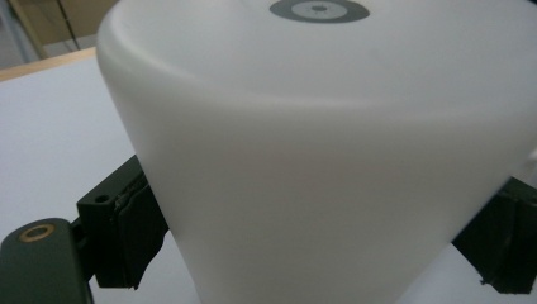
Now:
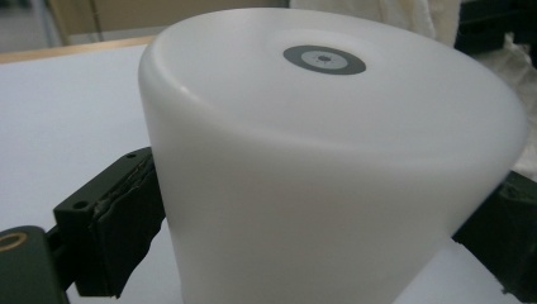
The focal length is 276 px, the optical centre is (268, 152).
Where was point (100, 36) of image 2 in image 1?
[76, 43]
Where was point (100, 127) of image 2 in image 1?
[91, 141]
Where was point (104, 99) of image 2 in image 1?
[91, 111]
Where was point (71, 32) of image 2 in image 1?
[44, 42]
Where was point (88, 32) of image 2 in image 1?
[62, 40]
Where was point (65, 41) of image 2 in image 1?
[40, 53]
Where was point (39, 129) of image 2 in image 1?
[30, 152]
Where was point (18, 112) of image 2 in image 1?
[4, 136]
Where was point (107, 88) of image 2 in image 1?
[91, 99]
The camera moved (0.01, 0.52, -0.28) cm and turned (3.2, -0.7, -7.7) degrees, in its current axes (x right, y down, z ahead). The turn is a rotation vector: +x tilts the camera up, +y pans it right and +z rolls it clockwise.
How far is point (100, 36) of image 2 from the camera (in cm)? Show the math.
Match in image 1: (76, 43)
Lens distortion: small
Without the rotation = (76, 43) rotated by (-3.2, 0.7, 7.7) degrees = (100, 38)
Parallax in y = 38 - 36 = 2 px, too small to triangulate
Estimated depth ≈ 135.8 cm
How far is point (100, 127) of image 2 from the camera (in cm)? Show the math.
Match in image 1: (91, 141)
Lens distortion: small
Without the rotation = (91, 141) rotated by (-3.2, 0.7, 7.7) degrees = (98, 133)
Parallax in y = 133 - 127 = 6 px, too small to triangulate
Estimated depth ≈ 23.1 cm
